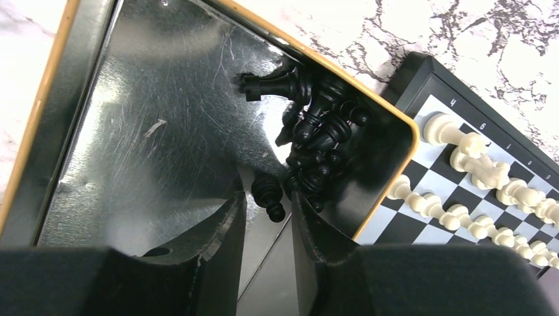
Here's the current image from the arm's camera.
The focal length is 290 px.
1. For point (338, 199) and point (533, 156), whose distance to the camera is larger?
Point (533, 156) is the farther one.
2. How far does the gold tray at (132, 132) lie from the point of view of this shot? Roughly is fine.
About 5 inches.
3. From where this photo was taken, how far away is point (204, 88)? Roughly is fine.
Somewhere near 5 inches.
4. Guess how far point (331, 93) is from the lens. Roughly is fine.
Approximately 5 inches.
5. When you look at this photo, can you tell me which of the two, point (227, 168) or point (438, 216), is positioned farther away from the camera that took it?
point (438, 216)
6. Depth of point (220, 110) from the viewer? Roughly is fine.
About 5 inches from the camera.
7. How far is point (338, 199) to point (220, 110)? Roughly is fine.
The distance is about 3 inches.
